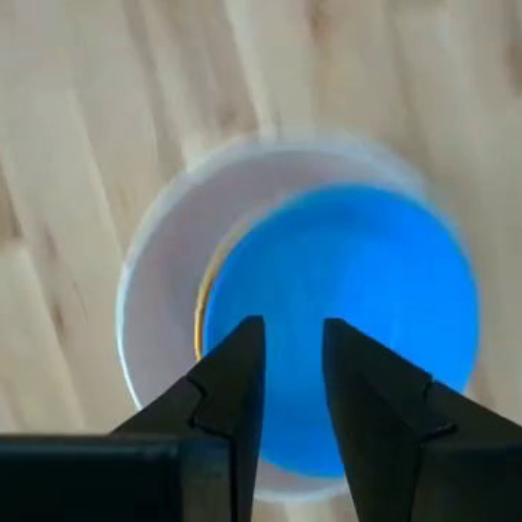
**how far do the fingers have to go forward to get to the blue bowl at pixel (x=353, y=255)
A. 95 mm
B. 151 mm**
A

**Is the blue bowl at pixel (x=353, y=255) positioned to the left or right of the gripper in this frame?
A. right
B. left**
A

